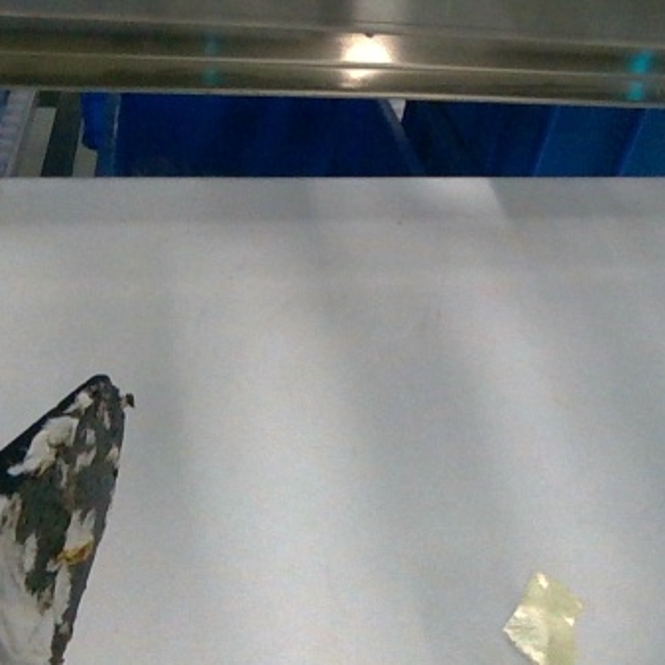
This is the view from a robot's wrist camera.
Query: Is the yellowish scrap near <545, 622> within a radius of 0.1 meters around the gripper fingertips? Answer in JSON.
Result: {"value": false}
